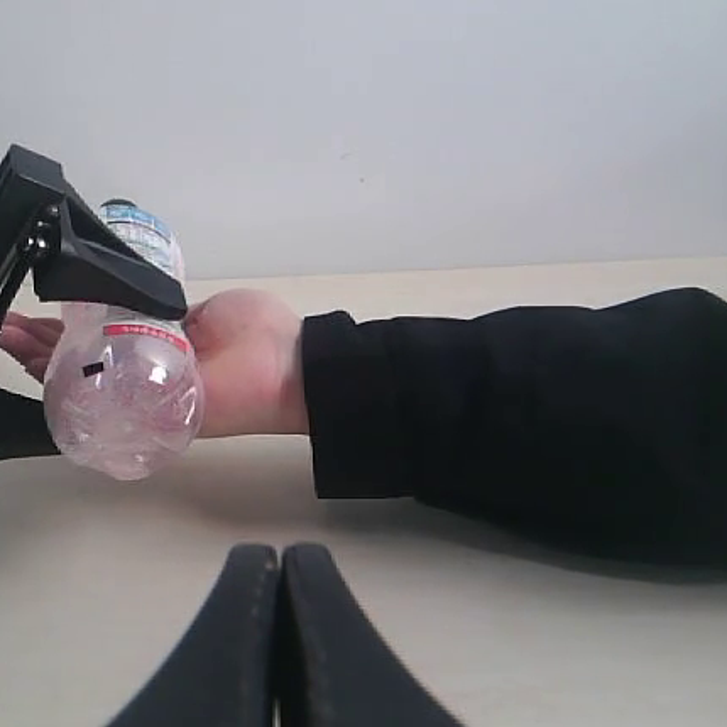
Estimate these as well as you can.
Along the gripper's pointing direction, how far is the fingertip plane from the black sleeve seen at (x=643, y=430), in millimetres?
210 millimetres

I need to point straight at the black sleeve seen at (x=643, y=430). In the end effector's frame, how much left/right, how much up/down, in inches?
5.9 inches to the right; 2.7 inches down

